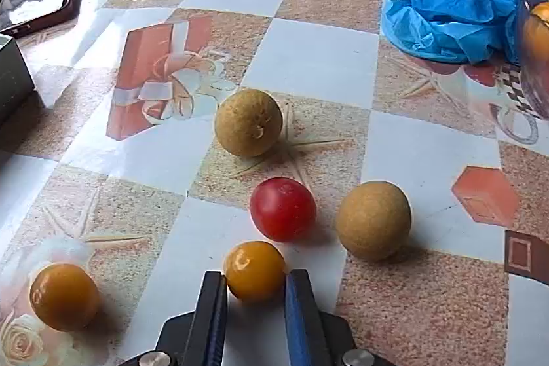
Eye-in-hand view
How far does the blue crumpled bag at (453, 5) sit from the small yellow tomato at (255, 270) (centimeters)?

Somewhere around 18.2 cm.

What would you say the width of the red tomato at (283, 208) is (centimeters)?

My estimate is 2.2 cm.

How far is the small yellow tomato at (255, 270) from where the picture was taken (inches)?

The camera is 4.6 in from the small yellow tomato at (255, 270).

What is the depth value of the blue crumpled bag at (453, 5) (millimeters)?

Estimated at 189 mm.

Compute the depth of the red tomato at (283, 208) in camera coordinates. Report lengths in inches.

It's roughly 5.0 in from the lens.

